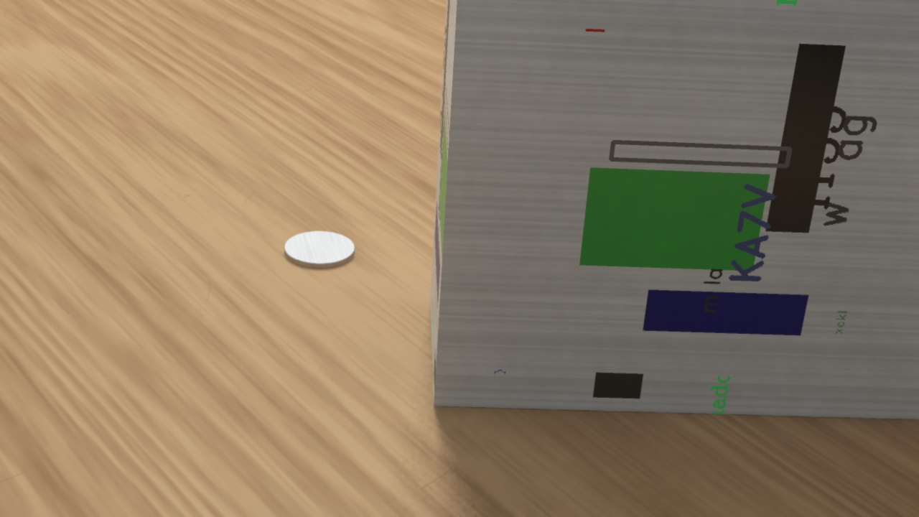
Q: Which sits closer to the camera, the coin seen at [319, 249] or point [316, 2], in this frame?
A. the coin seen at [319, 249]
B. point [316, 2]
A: A
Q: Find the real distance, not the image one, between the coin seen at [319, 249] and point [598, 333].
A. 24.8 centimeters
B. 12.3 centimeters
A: B
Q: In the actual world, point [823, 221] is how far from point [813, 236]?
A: 0.5 centimeters.
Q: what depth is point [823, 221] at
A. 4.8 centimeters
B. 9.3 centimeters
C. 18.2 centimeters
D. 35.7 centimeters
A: D
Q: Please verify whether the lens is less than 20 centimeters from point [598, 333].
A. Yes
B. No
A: B
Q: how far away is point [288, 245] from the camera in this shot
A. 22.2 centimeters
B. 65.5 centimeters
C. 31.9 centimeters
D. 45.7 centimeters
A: D
